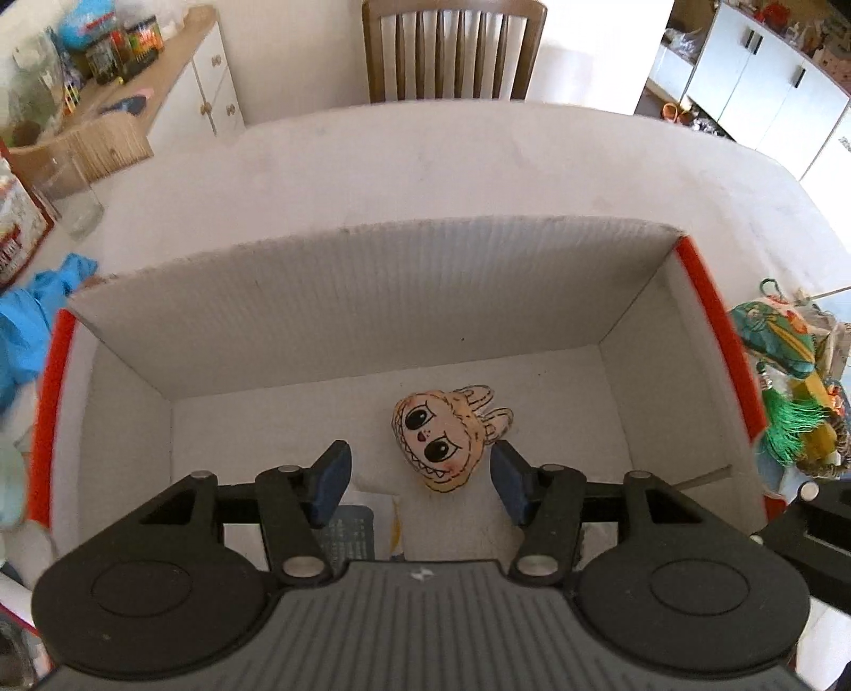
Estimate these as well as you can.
Not the length, the width: how wide is the bunny-face plush?
Answer: approximately 5 centimeters
